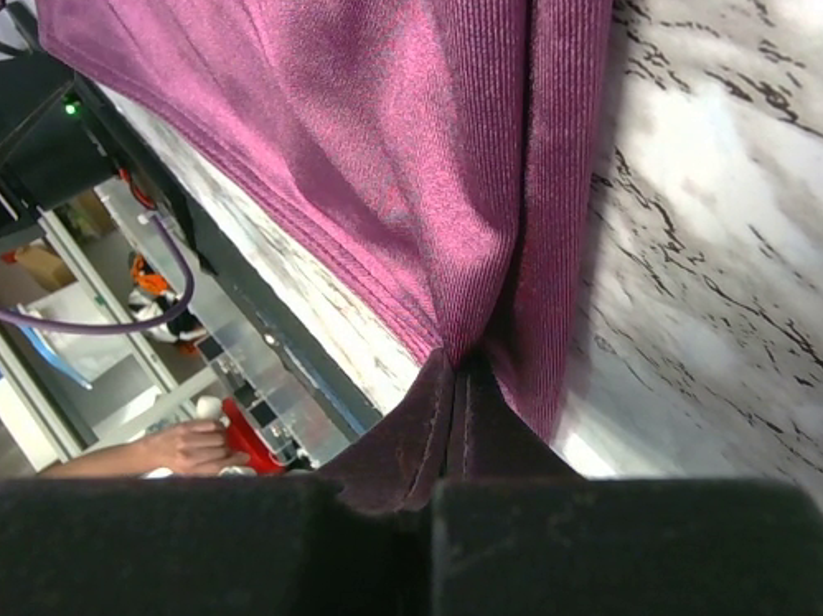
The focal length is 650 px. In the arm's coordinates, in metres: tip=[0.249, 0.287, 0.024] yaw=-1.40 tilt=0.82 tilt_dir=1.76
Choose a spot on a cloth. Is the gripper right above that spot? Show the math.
Cloth: pixel (378, 51)
Going straight down, the gripper lands at: (493, 338)
Error right in the picture ≈ -0.024 m
Error up in the picture ≈ 0.066 m
Picture right, in the arm's axes = (cos(yaw), sin(yaw)) = (cos(-1.40), sin(-1.40)) = (0.170, -0.985)
Picture up, in the arm's axes = (-sin(yaw), cos(yaw)) = (0.985, 0.170)
Move = error right × picture right + error up × picture up = -0.024 × (0.170, -0.985) + 0.066 × (0.985, 0.170) = (0.061, 0.035) m
New position = tip + move = (0.249, 0.287) + (0.061, 0.035) = (0.310, 0.322) m
Distance to move = √(0.061² + 0.035²) = 0.070 m
Lined up (within 0.02 m)? 0.070 ≥ 0.02, so no
